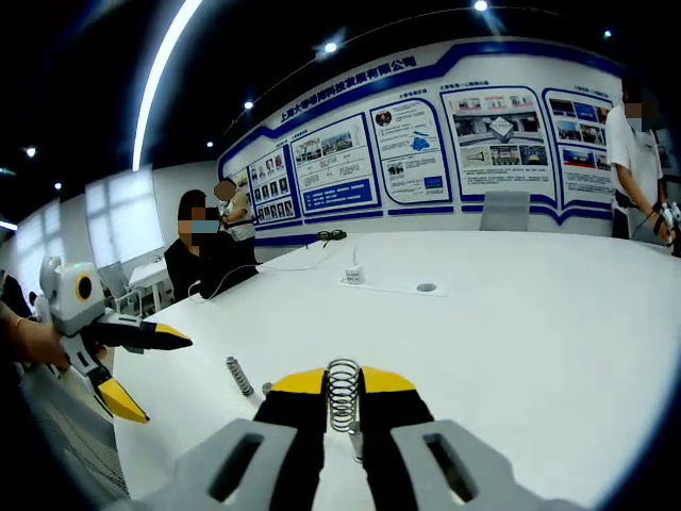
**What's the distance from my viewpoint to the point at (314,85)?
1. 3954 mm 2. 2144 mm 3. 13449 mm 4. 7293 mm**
2

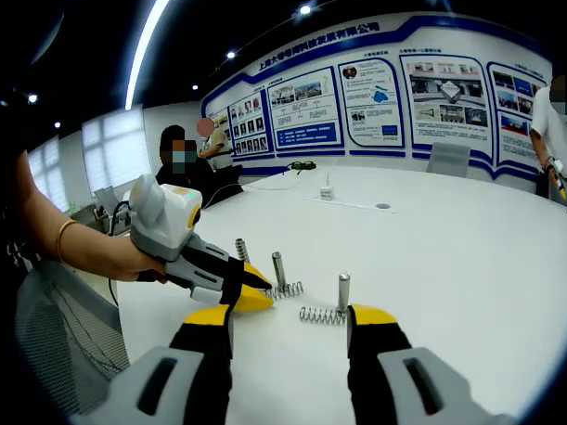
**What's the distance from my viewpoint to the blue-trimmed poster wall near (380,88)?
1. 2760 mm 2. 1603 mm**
2

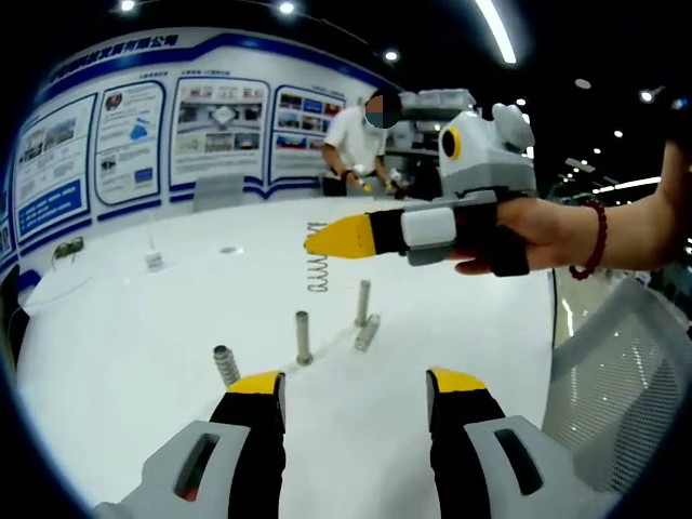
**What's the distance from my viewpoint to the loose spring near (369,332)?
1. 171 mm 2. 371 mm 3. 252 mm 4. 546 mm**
3

